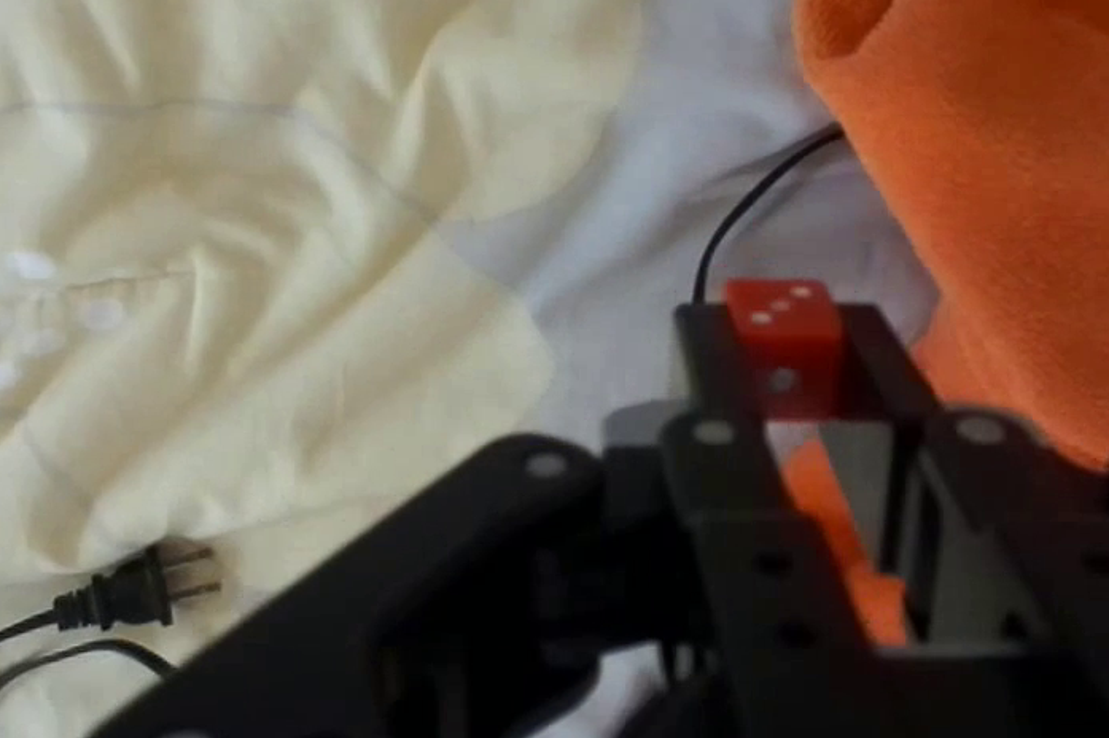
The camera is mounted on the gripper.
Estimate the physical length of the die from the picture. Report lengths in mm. 21 millimeters
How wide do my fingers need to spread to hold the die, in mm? 14 millimeters
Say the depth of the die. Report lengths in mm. 153 millimeters
